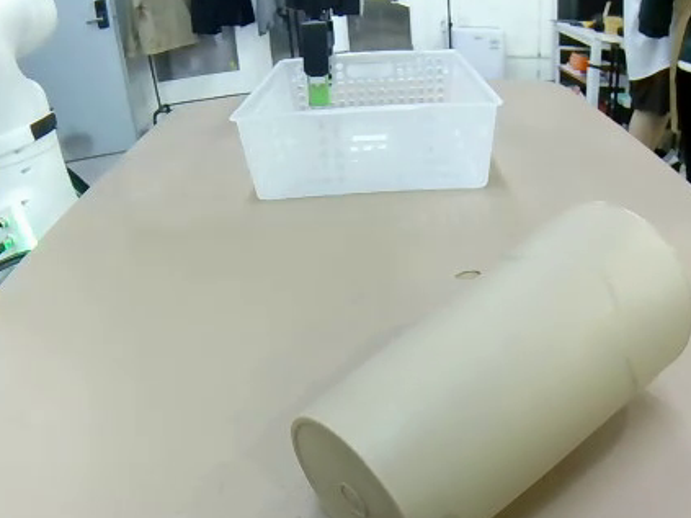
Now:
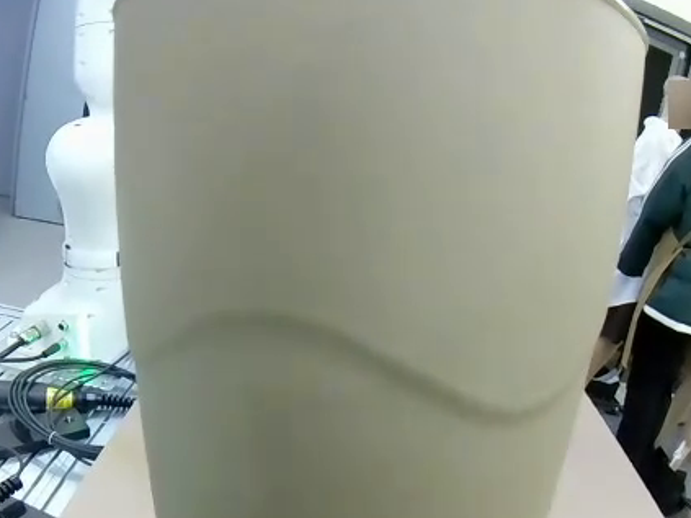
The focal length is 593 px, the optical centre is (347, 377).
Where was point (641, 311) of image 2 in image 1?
[676, 69]
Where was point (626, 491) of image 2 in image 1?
[686, 209]
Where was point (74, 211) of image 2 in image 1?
out of view
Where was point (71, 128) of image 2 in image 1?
out of view
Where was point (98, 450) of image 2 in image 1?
hidden
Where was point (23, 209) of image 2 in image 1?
hidden
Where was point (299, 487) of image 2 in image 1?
out of view
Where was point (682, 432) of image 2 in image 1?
out of view
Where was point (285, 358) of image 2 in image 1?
out of view
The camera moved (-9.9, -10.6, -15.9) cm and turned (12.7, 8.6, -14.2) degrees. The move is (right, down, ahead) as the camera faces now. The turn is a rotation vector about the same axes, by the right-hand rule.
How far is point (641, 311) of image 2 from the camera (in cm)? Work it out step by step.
Match in image 1: (676, 69)
Lens distortion: too large to triangulate
Estimated depth ≈ 180.9 cm
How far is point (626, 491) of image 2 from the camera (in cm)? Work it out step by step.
Match in image 1: (686, 209)
Lens distortion: too large to triangulate
Estimated depth ≈ 62.5 cm
